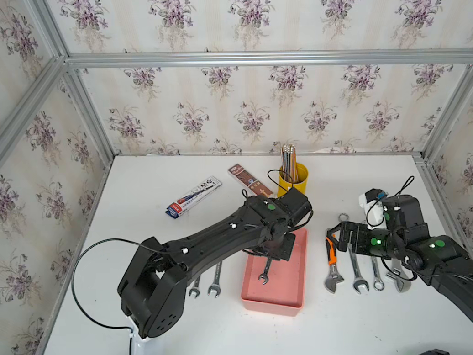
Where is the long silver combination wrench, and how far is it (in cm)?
(360, 281), 91.9 cm
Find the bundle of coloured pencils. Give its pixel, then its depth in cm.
(290, 156), 101.5 cm
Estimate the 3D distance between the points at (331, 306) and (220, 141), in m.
0.677
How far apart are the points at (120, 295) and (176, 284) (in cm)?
12.9
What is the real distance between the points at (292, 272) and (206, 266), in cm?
45.4
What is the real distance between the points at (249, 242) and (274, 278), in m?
0.375
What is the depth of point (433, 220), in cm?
107.9
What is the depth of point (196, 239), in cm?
52.8
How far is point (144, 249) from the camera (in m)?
0.490
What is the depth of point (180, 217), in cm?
105.6
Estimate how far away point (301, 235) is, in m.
0.931
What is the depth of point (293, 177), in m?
1.045
